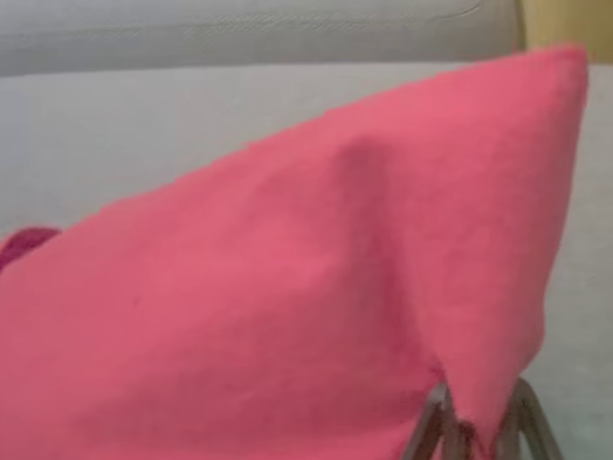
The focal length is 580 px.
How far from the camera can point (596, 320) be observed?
0.620 ft

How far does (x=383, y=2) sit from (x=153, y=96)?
258 mm

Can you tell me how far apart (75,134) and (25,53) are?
1.043 feet

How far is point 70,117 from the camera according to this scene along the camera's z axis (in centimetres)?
37.2

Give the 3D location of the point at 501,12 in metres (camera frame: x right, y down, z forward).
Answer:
(0.180, -0.204, 0.556)

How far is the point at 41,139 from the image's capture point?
354 mm

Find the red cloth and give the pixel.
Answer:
(193, 375)

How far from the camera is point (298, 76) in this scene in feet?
1.261

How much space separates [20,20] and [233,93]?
13.75 inches

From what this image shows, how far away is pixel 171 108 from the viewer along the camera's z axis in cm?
36.3

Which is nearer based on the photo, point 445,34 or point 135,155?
point 135,155

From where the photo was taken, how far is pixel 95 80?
41.6cm

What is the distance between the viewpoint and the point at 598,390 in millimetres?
168

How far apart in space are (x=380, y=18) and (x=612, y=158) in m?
0.327

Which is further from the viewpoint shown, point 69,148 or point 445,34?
point 445,34

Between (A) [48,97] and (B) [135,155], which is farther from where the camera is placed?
(A) [48,97]

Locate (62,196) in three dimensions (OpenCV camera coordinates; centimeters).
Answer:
(-10.5, -1.2, 30.4)

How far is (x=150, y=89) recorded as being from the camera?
0.390 meters
